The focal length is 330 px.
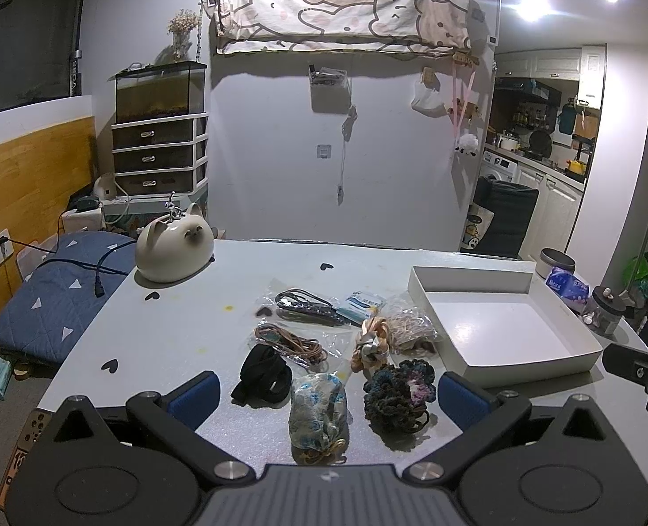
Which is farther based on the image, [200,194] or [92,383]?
[200,194]

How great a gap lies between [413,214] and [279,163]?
0.615 m

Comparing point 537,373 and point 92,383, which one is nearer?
point 92,383

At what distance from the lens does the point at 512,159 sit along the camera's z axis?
261.0 centimetres

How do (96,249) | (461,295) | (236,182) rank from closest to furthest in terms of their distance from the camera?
(461,295)
(96,249)
(236,182)

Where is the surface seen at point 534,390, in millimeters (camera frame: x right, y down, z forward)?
(329, 190, 408)

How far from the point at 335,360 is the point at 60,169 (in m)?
1.266

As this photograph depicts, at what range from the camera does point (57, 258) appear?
2.540 ft

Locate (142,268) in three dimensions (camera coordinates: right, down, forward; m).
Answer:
(-0.357, 0.002, 0.582)

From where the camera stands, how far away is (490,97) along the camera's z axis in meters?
1.161

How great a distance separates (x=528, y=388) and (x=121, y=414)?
52.4cm

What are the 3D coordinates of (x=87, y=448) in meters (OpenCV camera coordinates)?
(-0.055, 0.041, 0.052)

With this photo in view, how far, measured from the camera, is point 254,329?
50.9cm

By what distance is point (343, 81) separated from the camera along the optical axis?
1.144 m

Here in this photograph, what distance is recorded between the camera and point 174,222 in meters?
0.600

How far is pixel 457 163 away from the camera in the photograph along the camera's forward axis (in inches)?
51.46

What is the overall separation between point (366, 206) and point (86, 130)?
1302 millimetres

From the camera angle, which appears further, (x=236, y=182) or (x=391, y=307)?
(x=236, y=182)

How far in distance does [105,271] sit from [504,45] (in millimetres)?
3509

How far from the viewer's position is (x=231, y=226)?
1422 millimetres

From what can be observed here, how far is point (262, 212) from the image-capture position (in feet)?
4.603

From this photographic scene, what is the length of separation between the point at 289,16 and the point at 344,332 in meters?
1.156

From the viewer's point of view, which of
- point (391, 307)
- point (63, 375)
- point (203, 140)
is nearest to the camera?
point (63, 375)
